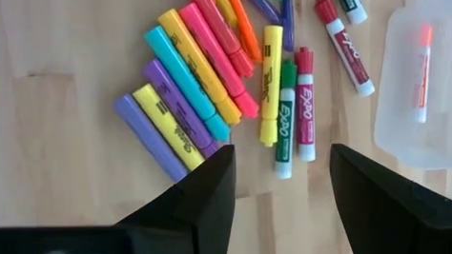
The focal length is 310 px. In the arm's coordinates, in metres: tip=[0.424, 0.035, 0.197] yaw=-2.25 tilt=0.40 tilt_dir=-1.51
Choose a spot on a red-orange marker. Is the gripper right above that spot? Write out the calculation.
Red-orange marker: at (424, 72)
Going straight down, the gripper lands at: (209, 110)
Error right in the image ≈ 0.260 m
Error up in the image ≈ 0.036 m
Image right, in the arm's axes = (cos(yaw), sin(yaw)) = (cos(-2.25), sin(-2.25)) = (-0.628, -0.778)
Image up, in the arm's axes = (-sin(yaw), cos(yaw)) = (0.778, -0.628)
Move = error right × image right + error up × image up = 0.260 × (-0.628, -0.778) + 0.036 × (0.778, -0.628) = (-0.135, -0.225) m
New position = tip + move = (0.424, 0.035) + (-0.135, -0.225) = (0.289, -0.190) m
Distance to move = √((-0.135)² + (-0.225)²) = 0.262 m
Lined up (within 0.02 m)? 0.262 ≥ 0.02, so no
